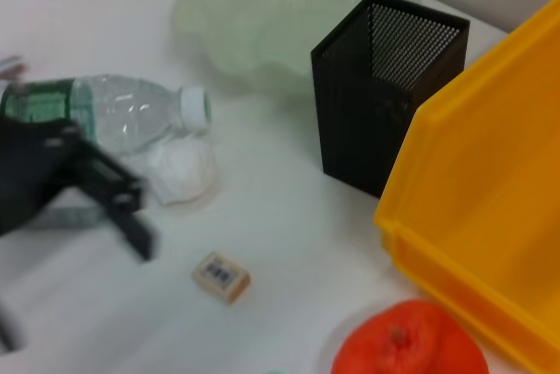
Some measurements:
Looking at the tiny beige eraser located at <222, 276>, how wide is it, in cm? 3.7 centimetres.
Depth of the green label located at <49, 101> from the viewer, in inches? 17.9 inches.
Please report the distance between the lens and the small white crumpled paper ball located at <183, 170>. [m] 0.430 metres.
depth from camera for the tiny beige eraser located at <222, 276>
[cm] 40.4 centimetres.
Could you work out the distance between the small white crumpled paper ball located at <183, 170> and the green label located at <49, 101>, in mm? 118 millimetres.
